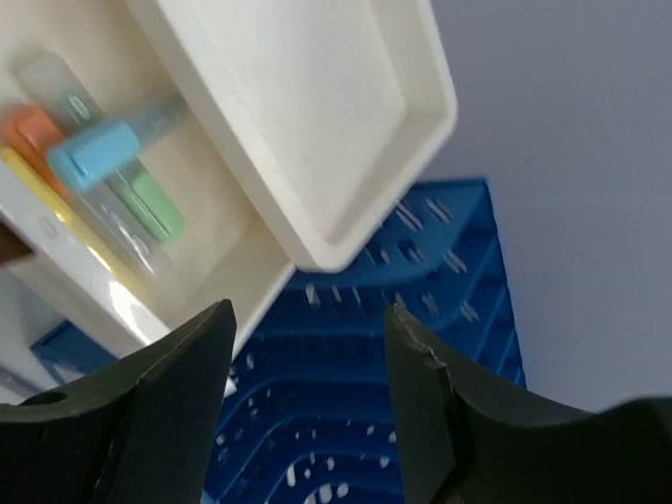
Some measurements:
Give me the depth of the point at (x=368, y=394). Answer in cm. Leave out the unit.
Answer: 44.2
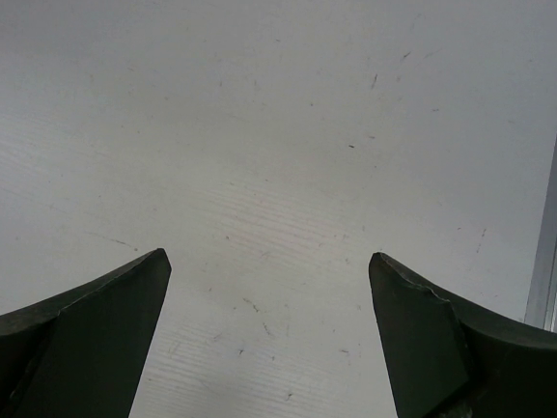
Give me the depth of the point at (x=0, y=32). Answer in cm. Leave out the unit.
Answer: 32.3
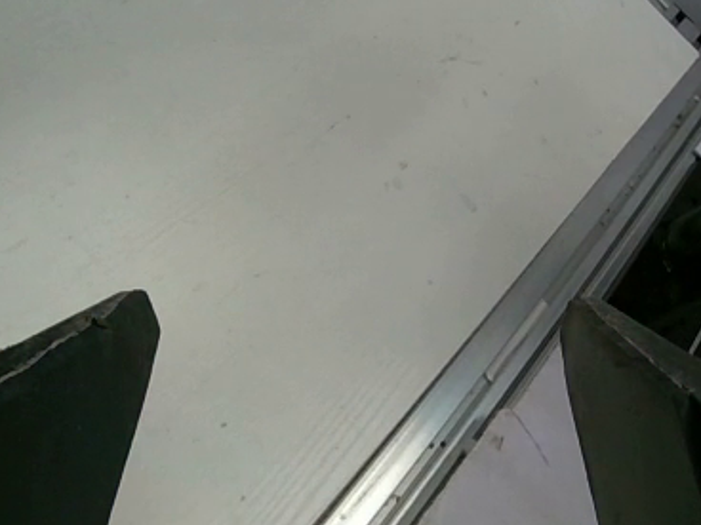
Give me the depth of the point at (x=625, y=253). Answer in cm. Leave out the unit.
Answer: 53.4
